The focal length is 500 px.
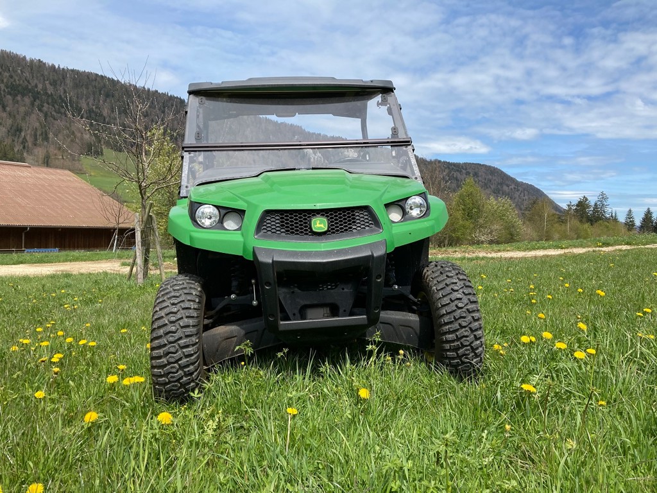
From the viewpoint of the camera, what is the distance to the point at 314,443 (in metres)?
1.97

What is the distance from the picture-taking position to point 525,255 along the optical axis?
1761 cm

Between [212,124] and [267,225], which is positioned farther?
[212,124]

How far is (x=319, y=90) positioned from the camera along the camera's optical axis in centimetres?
371

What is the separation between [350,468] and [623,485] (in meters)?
0.89

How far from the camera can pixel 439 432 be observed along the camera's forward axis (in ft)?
6.68

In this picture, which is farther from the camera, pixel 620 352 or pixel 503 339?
pixel 503 339

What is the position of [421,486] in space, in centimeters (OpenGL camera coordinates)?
(30, -78, -163)

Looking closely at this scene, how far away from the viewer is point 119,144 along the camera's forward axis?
32.8 ft

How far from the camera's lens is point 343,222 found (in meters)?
2.63

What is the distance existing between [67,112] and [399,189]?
9855 millimetres

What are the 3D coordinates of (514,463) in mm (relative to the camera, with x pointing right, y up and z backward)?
(695, -810, -1866)

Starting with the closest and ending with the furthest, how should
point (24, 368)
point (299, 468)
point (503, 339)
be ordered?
point (299, 468) < point (24, 368) < point (503, 339)

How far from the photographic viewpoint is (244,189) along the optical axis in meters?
2.82

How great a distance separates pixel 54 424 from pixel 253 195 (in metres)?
1.41

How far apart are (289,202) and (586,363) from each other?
1878 mm

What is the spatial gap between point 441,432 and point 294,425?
2.04 ft

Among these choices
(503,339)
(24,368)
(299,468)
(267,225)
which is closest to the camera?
(299,468)

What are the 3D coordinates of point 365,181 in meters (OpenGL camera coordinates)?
(0.22, 0.38, -2.94)

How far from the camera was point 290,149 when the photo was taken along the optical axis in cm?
358

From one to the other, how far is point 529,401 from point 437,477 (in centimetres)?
84

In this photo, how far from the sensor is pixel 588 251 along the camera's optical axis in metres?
17.4
